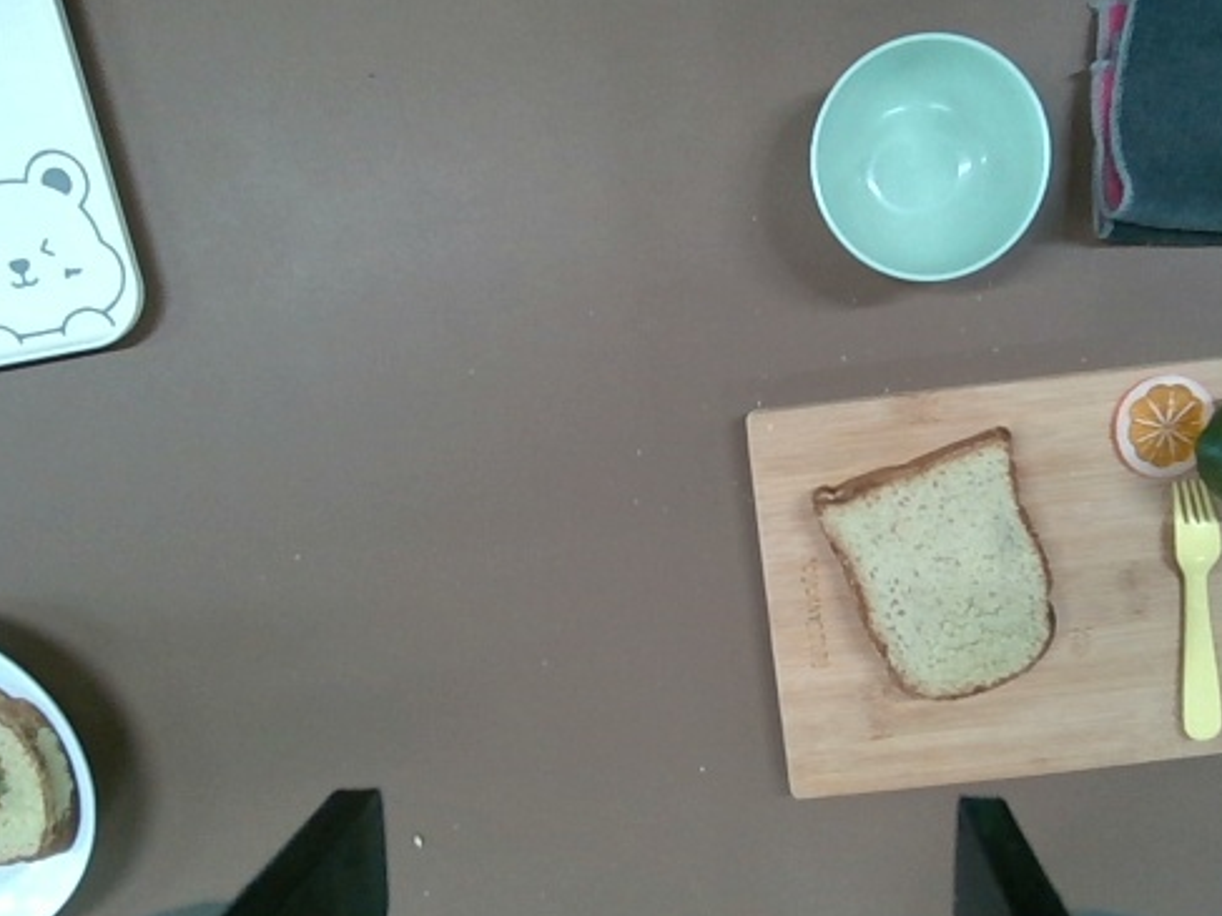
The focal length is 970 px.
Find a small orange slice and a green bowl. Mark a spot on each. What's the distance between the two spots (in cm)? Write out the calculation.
Small orange slice: pixel (1165, 412), depth ≈ 53.8 cm
Green bowl: pixel (929, 146), depth ≈ 52.1 cm
Difference across the image ≈ 19.6 cm
Depth difference = 53.8 − 52.1 = 1.7 cm
Distance = √(difference across the image² + depth difference²) = √(19.6² + 1.7²) = 19.7 cm
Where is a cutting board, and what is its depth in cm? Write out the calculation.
Position in the image: (1097, 701)
Edges: (1036, 381), (1081, 767)
Apparent size = √((1081 − 1036)² + (767 − 381)²) = 389 px
Real size ≈ 23.6 cm
Depth = focal length × real size ÷ apparent size = 970 × 23.6 ÷ 389 = 58.8 cm
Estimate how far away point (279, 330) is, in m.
0.556
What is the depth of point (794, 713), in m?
0.580
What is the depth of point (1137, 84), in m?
0.506
